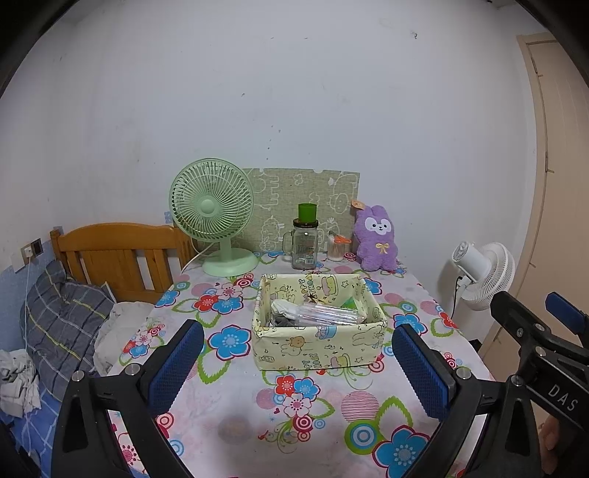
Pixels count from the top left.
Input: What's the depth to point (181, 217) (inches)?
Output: About 20.1 in.
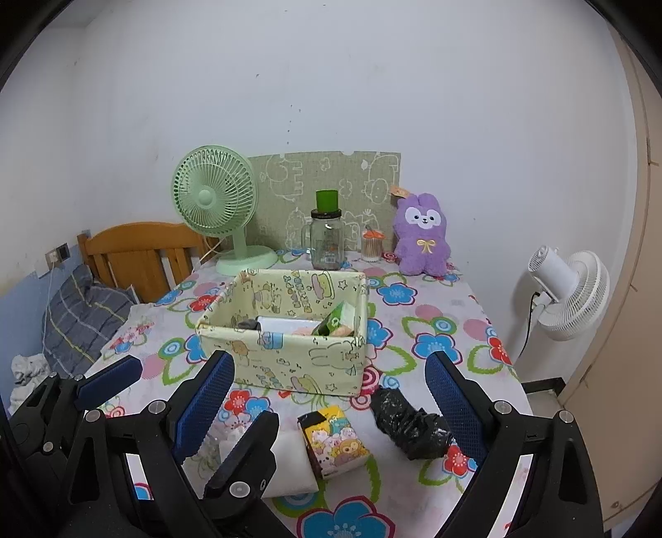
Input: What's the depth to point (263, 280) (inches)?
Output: About 15.5 in.
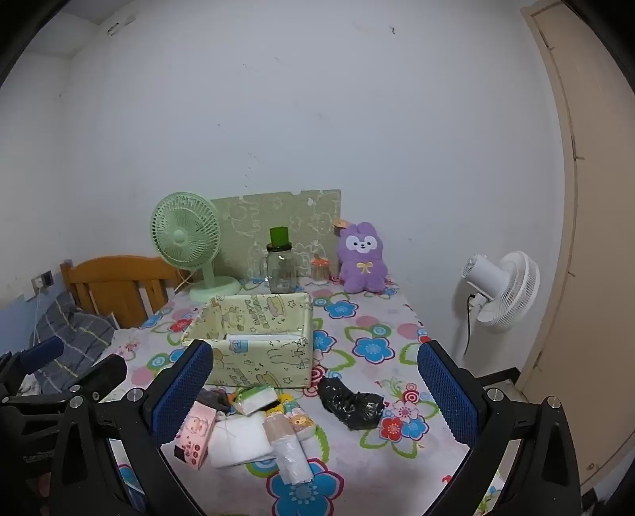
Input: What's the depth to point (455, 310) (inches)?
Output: About 33.9 in.
